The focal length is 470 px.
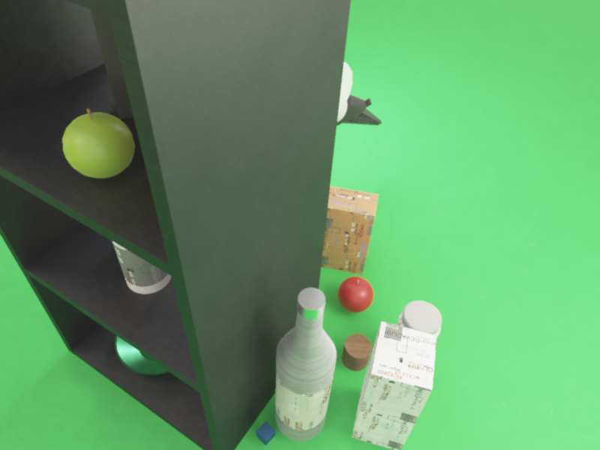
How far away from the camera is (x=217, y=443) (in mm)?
620

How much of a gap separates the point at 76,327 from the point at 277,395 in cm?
35.5

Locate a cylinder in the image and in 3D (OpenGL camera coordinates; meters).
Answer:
[356,352], at (0.091, -0.204, -0.759)

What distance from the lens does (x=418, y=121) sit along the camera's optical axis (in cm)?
133.0

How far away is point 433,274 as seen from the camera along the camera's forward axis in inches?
36.91

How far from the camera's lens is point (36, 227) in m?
0.616

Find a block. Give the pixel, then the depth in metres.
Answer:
[265,433], 0.687 metres

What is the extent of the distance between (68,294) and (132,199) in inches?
9.89

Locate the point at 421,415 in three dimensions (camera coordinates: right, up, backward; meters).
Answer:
(0.189, -0.296, -0.734)

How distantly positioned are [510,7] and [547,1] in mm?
211

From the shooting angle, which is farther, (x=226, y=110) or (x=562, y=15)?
(x=562, y=15)

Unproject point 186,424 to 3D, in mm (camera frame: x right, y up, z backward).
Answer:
(-167, -293, -697)

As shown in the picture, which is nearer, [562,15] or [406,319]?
[406,319]

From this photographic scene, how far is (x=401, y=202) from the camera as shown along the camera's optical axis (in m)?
1.083

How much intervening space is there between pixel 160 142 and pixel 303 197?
248 millimetres

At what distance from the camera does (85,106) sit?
53.1cm

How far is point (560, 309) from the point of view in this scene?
88.9cm

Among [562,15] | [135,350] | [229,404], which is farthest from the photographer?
[562,15]

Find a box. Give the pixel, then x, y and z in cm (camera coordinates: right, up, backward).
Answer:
(395, 385), at (11.5, -19.4, -57.1)

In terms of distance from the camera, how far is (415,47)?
166.6 cm
